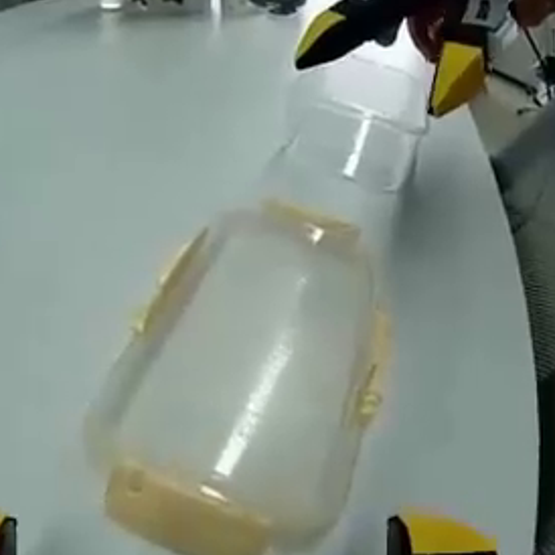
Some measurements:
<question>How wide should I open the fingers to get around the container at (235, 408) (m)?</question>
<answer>0.116m</answer>
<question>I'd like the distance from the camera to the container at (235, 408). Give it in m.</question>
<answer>0.185m</answer>
